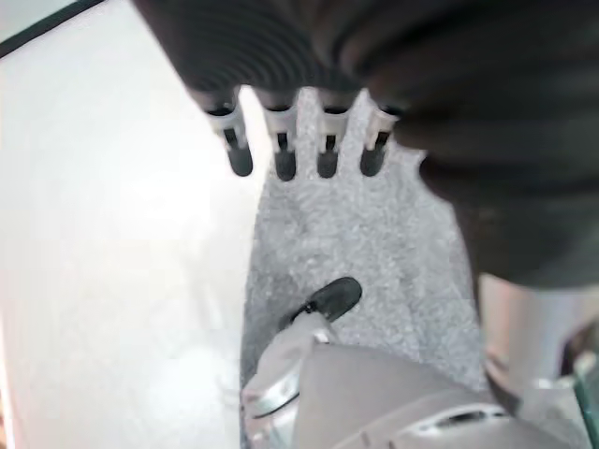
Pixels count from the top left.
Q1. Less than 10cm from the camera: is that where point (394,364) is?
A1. No.

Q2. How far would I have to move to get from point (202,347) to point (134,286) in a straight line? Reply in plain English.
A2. ~20.1cm

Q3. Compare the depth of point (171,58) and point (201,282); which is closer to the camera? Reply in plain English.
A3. I'd say point (171,58).

